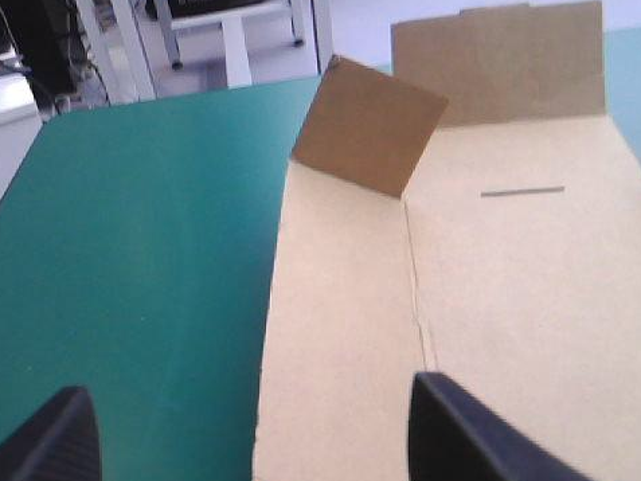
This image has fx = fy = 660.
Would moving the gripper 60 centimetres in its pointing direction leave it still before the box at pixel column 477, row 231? No.
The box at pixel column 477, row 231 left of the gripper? No.
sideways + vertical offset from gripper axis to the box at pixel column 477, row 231 17.0 centimetres to the right and 8.3 centimetres down.
